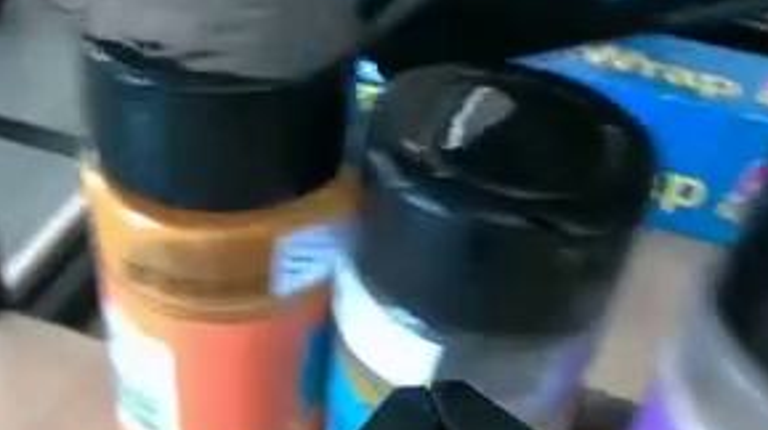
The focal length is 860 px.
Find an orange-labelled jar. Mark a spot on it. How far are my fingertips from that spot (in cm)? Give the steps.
Where the fingertips would meet: pixel (420, 421), depth ≈ 11.0 cm
Orange-labelled jar: pixel (219, 187), depth ≈ 13.2 cm
Ahead = object depth − fingertip depth = 13.2 − 11.0 = 2.2 cm
Right of the fingertips ≈ -2.9 cm
Down from the fingertips ≈ -3.2 cm
Straight-line distance = √(ahead² + right² + down²) = √(2.2² + (-2.9)² + (-3.2)²) = 4.8 cm
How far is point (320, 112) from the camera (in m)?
0.132
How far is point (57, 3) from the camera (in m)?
2.097
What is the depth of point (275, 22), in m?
0.139
